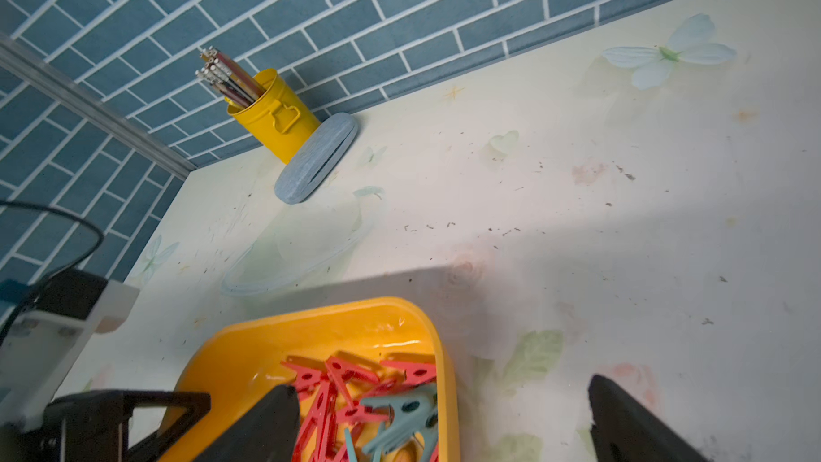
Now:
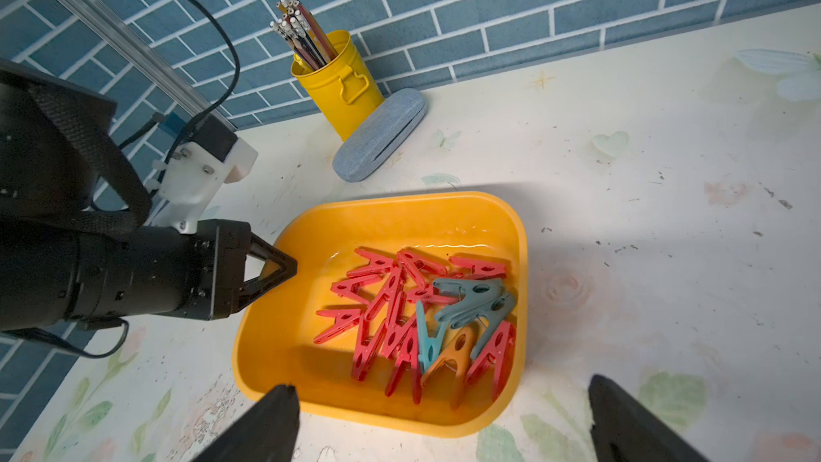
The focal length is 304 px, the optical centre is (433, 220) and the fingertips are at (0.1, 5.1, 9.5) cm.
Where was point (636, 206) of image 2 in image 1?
[521, 193]
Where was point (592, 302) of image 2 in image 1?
[483, 280]
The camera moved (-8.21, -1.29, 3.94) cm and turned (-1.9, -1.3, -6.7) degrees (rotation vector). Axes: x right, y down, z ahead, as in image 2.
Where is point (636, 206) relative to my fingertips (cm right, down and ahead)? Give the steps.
In image 1: (521, 193)
Lens distortion: small
Without the rotation = (521, 193) rotated by (1.9, 1.3, 6.7) degrees = (532, 194)
Shift in x = 532 − 636 = -104 px
Pixels from centre = 532 − 433 = 99 px
Depth = (focal length × move right − pixels from centre × move ahead) / shift = (304 × (-8.21) − 99 × 3.94) / (-104) = (-2495.84 − 390.06) / (-104) = -2885.9 / (-104) = 27.7 cm
Right of the camera = (x − centre x) × depth / focal length = (636 − 433) × 27.7 / 304 = 18.5 cm
Down from the camera = (y − centre y) × depth / focal length = (206 − 220) × 27.7 / 304 = -1.3 cm
Offset = (right, down, depth) − fingertips = (18.5, -1.3, 27.7) − (0.1, 5.1, 9.5) = (18.4, -6.4, 18.2) cm
If I closed now, would that point be between the fingertips? no
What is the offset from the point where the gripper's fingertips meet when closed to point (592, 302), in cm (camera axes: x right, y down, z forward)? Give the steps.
In image 1: (483, 280)
Lens distortion: small
Without the rotation = (483, 280) rotated by (1.9, 1.3, 6.7) degrees = (483, 276)
Shift in x = 483 − 592 = -109 px
Pixels from centre = 483 − 433 = 50 px
Depth = (focal length × move right − pixels from centre × move ahead) / shift = (304 × (-8.21) − 50 × 3.94) / (-109) = (-2495.84 − 197) / (-109) = -2692.84 / (-109) = 24.7 cm
Right of the camera ≈ 12.8 cm
Down from the camera ≈ 6.2 cm
Offset = (right, down, depth) − fingertips = (12.8, 6.2, 24.7) − (0.1, 5.1, 9.5) = (12.7, 1.1, 15.2) cm
If I closed now, would that point be between the fingertips? no
